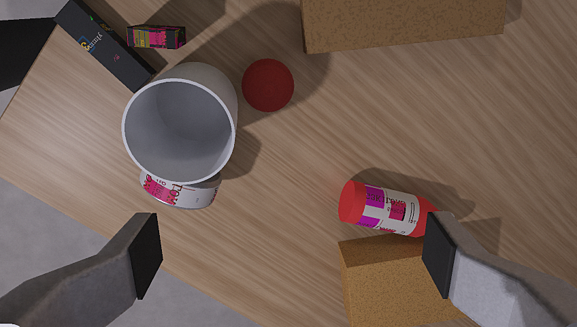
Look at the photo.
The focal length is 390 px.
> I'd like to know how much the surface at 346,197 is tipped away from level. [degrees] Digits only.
90
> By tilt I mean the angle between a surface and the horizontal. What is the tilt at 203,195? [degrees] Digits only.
41
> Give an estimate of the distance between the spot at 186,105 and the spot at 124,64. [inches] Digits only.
3.0
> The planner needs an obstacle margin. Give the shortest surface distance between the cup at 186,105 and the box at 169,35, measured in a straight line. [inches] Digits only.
0.7
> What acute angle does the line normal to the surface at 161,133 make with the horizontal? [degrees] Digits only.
2
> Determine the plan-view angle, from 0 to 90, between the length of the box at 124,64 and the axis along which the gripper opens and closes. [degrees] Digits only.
48
